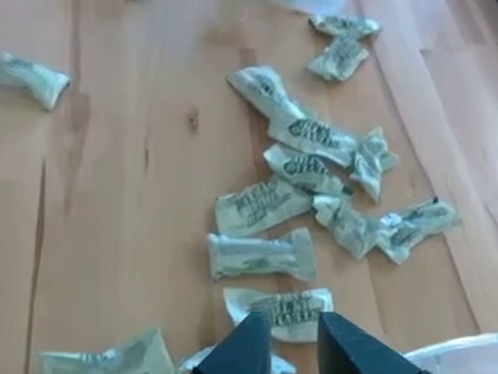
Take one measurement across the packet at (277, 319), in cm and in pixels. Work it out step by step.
True size ≈ 2.1 cm
Endpoints: (277, 294), (277, 338)
Size in pixels = 338 - 294 = 44 px
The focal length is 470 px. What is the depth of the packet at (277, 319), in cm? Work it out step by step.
Depth = focal length × true size / size in pixels = 470 × 2.1 / 44 = 22.4 cm
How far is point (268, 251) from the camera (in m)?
0.24
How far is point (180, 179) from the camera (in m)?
0.27
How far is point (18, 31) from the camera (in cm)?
29.9
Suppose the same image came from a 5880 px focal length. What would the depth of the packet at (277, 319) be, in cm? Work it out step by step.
Depth = focal length × true size / size in pixels = 5880 × 2.1 / 44 = 280.6 cm
